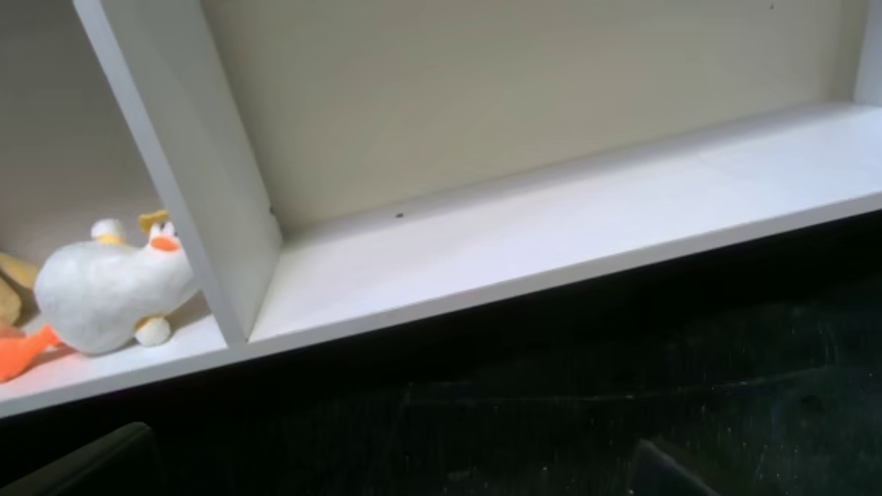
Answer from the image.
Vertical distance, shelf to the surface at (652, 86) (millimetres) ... 49
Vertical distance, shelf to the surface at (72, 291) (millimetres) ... 52
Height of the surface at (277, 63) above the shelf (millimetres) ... 145
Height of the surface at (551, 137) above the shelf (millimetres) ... 26
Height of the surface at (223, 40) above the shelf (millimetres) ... 172
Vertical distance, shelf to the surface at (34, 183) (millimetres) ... 104
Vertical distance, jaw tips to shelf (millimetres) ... 84
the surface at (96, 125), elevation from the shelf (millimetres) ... 135
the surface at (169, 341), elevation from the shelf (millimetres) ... 0
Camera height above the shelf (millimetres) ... 156
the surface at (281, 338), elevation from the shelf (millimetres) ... 0
